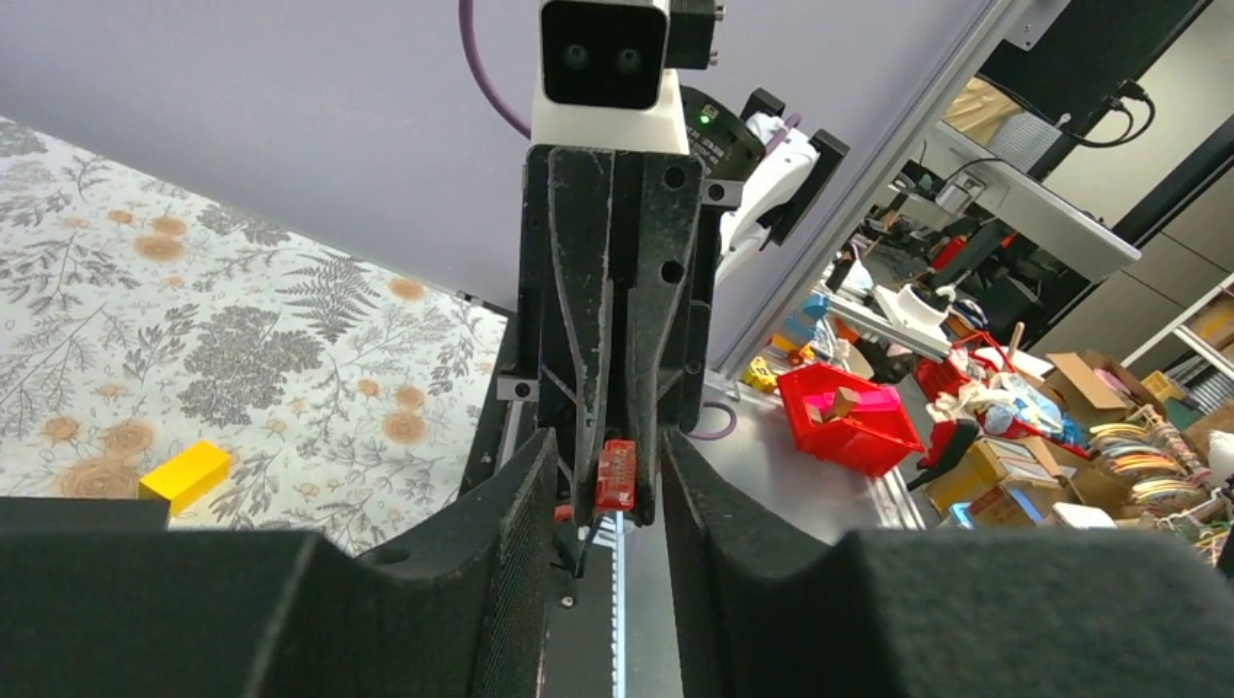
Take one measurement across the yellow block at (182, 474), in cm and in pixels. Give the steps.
True span: about 3.2 cm
Edge pixels: (172, 458), (197, 497)
Apparent span = sqrt((197 - 172)^2 + (497 - 458)^2) = 46 px
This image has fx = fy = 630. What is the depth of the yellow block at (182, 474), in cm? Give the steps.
Depth = focal length * true span / apparent span = 630 * 3.2 / 46 = 43.8 cm
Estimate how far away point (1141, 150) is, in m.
4.198
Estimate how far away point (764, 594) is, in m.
0.045
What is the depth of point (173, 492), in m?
0.416
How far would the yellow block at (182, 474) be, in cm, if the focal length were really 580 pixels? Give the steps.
Depth = focal length * true span / apparent span = 580 * 3.2 / 46 = 40.3 cm
